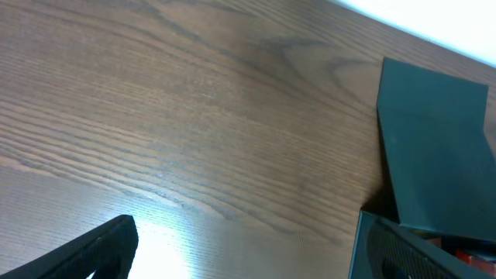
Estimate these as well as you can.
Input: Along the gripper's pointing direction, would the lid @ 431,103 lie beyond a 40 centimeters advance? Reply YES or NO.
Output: NO
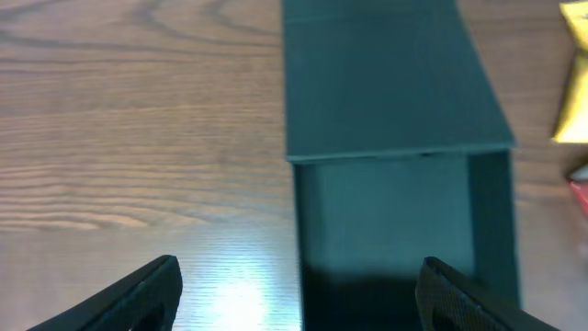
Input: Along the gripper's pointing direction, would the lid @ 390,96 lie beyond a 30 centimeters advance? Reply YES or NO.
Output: NO
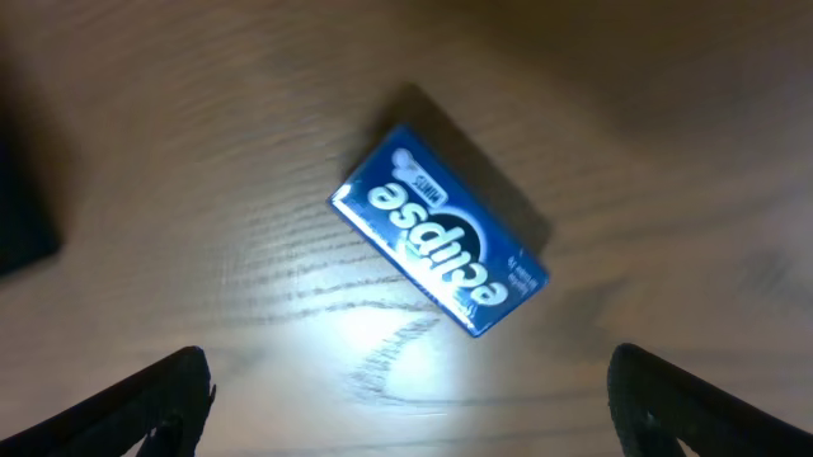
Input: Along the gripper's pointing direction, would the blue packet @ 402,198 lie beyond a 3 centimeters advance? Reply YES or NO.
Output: YES
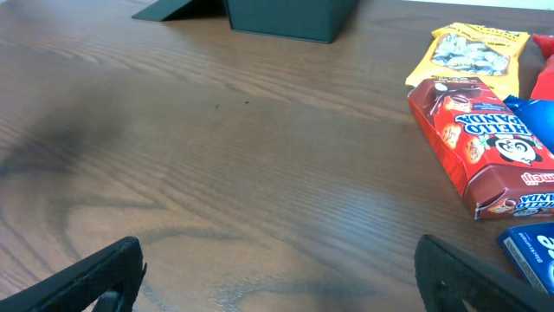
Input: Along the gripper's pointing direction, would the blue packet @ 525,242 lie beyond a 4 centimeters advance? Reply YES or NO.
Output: YES
